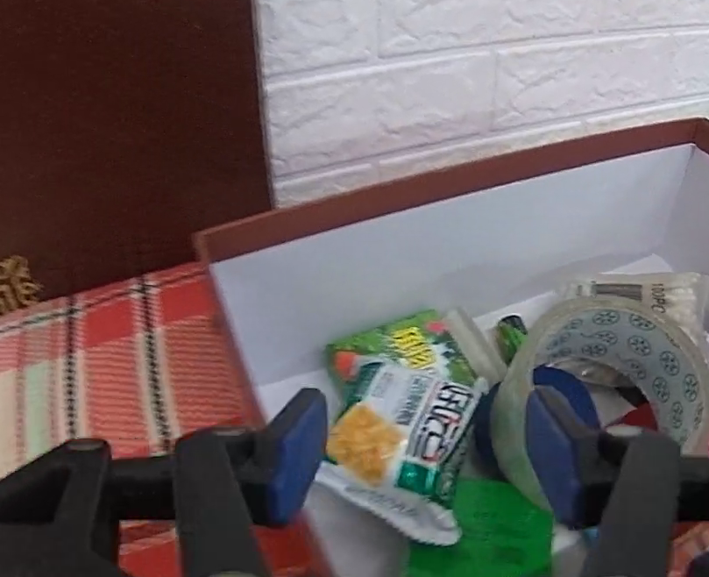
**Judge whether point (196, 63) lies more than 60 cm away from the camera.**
Nope

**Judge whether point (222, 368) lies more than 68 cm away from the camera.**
Nope

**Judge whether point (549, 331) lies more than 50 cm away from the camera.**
Nope

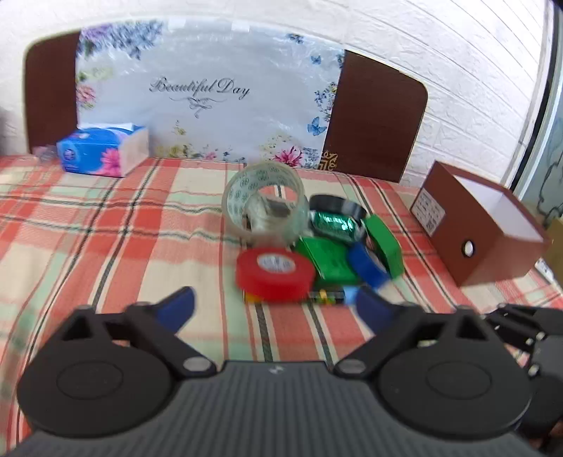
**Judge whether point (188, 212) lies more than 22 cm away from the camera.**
Yep

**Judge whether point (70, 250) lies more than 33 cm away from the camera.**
Nope

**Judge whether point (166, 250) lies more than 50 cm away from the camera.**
Nope

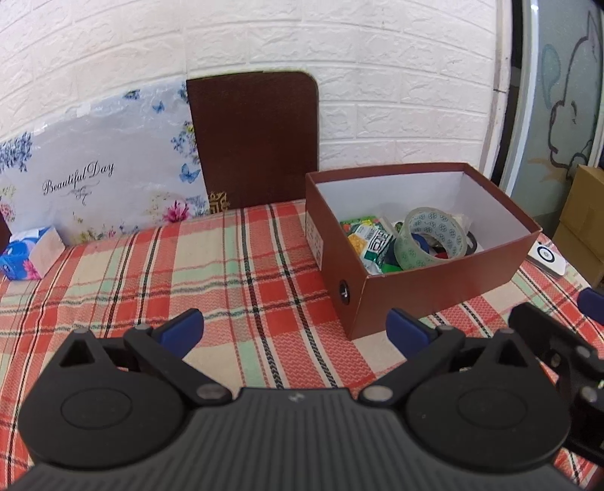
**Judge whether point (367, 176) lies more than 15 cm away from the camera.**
Yep

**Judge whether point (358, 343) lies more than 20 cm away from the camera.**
Yep

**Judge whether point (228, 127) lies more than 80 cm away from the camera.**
Nope

